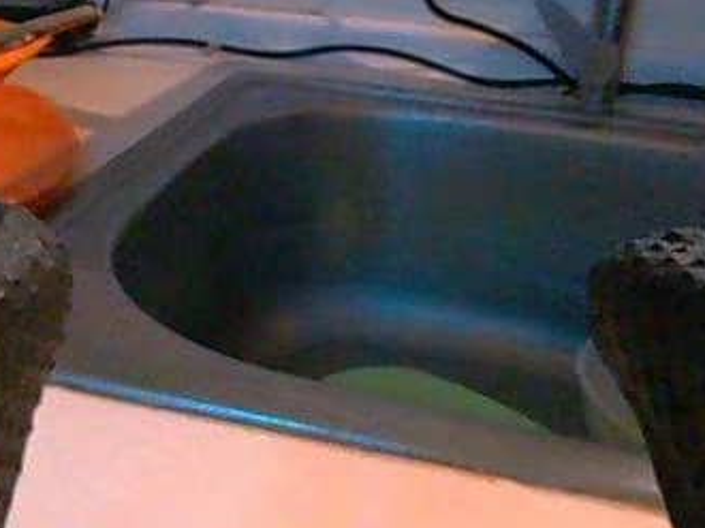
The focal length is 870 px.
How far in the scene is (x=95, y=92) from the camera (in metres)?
0.564

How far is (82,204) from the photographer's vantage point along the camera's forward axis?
1.297ft

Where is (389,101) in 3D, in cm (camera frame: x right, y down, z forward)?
(2.6, -11.4, 60.1)

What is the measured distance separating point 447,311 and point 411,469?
1.263 feet

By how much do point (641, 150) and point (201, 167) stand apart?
0.939 feet

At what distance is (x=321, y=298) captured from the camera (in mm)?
617

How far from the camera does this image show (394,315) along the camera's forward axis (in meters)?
0.627

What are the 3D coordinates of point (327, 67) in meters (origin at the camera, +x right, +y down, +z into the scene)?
(-0.019, -0.152, 0.657)

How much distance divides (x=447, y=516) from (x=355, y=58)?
49.2 cm

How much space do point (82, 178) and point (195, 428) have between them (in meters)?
0.213

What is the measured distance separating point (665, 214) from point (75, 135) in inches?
14.82

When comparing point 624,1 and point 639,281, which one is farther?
point 624,1

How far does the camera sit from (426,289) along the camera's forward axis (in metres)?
0.626

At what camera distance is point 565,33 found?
0.581 meters

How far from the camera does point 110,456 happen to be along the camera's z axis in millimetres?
241

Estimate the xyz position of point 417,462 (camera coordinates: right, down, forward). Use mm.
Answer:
(18, 55, 249)

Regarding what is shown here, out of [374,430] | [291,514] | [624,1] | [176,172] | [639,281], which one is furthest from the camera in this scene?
[624,1]

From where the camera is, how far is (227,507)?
0.748 ft

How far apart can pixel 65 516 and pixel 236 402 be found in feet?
0.208

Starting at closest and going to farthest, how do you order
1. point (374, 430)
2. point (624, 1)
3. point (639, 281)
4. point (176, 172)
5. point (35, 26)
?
1. point (639, 281)
2. point (374, 430)
3. point (35, 26)
4. point (176, 172)
5. point (624, 1)

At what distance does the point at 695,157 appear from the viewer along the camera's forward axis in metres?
0.564

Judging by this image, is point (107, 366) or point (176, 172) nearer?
point (107, 366)

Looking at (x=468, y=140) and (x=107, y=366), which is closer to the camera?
(x=107, y=366)
